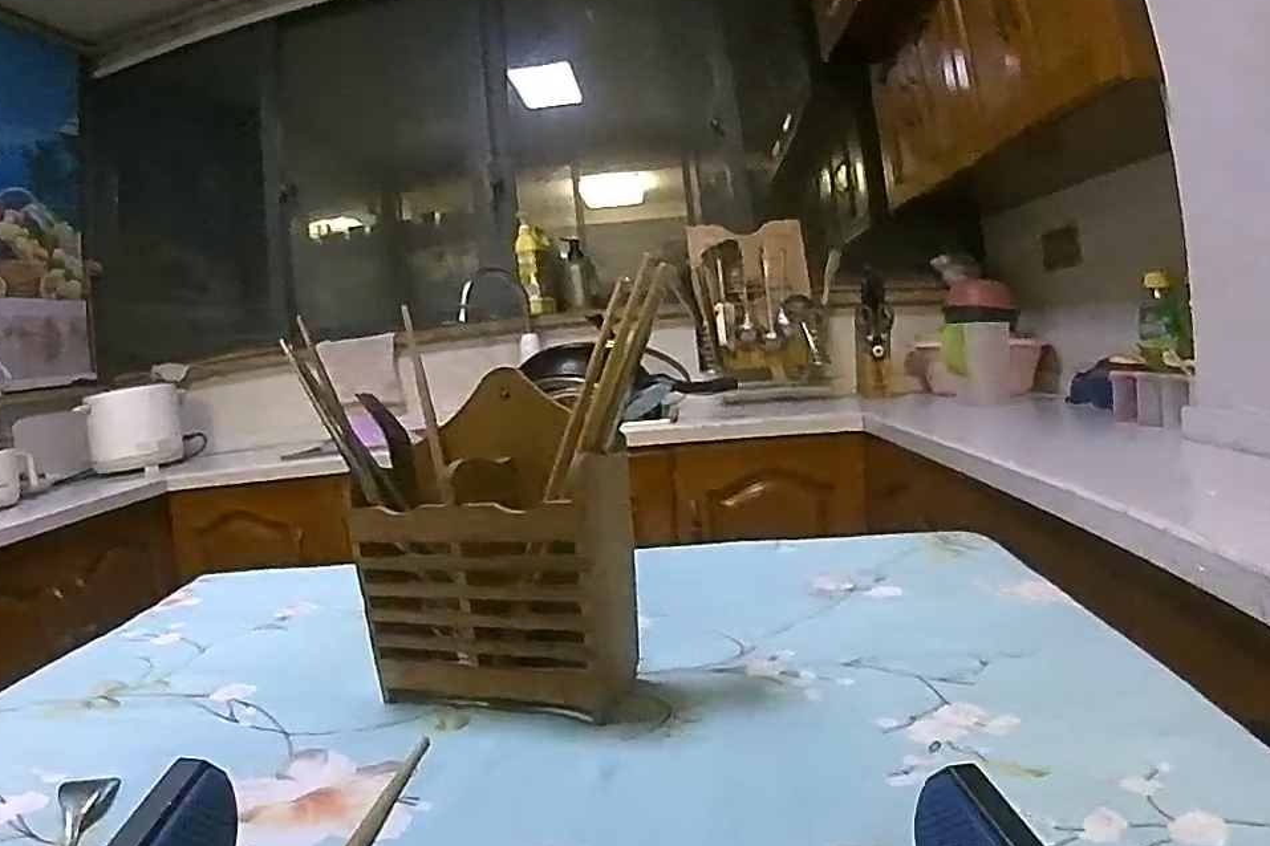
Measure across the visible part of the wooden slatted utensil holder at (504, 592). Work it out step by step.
Real size ≈ 18.7 cm
Edge pixels: (485, 379), (497, 702)
Apparent size = √((497 − 485)² + (702 − 379)²) = 323 px
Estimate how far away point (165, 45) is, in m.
2.039
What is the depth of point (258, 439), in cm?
211.3
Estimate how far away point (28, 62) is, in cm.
177.7
